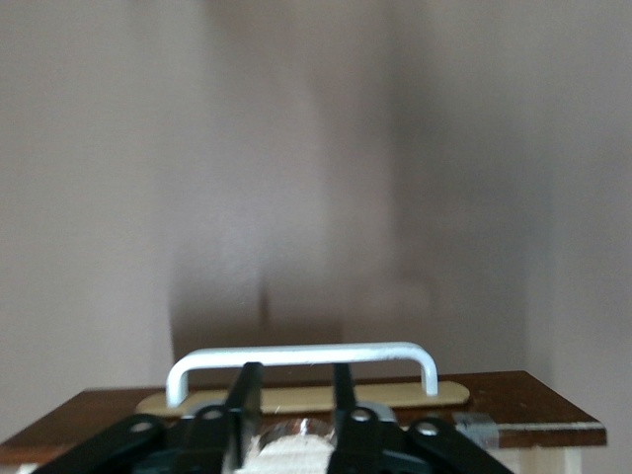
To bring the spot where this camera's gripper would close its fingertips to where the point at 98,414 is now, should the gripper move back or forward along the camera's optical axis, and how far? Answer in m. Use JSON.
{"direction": "forward", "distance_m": 0.058}

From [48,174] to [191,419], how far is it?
36.3 cm

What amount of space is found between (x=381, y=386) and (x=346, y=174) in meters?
0.214

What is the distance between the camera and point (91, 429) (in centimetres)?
20.8

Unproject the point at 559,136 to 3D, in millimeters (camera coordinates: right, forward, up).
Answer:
(237, 373, 103)

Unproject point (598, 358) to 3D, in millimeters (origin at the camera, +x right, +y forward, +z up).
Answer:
(287, 389, -121)

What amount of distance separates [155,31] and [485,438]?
426mm

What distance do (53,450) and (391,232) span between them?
0.998 ft

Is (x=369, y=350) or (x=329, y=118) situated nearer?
(x=369, y=350)

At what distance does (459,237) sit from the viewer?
38.4 centimetres

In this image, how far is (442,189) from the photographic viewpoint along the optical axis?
38.0 centimetres

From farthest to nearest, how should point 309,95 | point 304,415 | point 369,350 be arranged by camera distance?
point 309,95, point 369,350, point 304,415

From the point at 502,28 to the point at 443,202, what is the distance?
0.178 metres

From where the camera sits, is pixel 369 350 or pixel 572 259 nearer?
pixel 369 350

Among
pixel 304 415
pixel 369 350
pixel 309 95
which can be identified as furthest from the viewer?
pixel 309 95

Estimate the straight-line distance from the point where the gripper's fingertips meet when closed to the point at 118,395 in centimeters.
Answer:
14.6

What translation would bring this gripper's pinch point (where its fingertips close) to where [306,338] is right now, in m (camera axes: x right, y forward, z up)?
(-0.002, 0.220, -0.035)

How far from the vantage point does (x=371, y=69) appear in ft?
1.218

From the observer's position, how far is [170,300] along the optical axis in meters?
0.386

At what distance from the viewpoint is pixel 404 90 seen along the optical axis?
0.372 m

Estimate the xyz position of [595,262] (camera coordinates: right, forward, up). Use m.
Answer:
(0.280, 0.383, -0.021)

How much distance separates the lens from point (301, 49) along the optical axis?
1.211ft

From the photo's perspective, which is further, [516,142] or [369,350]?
[516,142]

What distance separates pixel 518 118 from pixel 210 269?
339 millimetres

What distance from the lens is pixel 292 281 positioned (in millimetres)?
386

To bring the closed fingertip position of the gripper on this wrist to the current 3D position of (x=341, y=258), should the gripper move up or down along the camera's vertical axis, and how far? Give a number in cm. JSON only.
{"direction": "up", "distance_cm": 4.5}

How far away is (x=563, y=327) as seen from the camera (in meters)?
0.387
